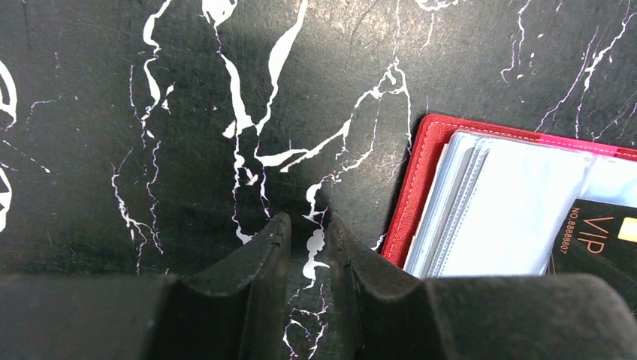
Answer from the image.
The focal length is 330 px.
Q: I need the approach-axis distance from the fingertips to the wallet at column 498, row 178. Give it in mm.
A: Approximately 8 mm
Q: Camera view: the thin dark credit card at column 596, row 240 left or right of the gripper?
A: Right
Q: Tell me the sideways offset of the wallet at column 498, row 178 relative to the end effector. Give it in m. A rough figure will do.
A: Right by 0.08 m
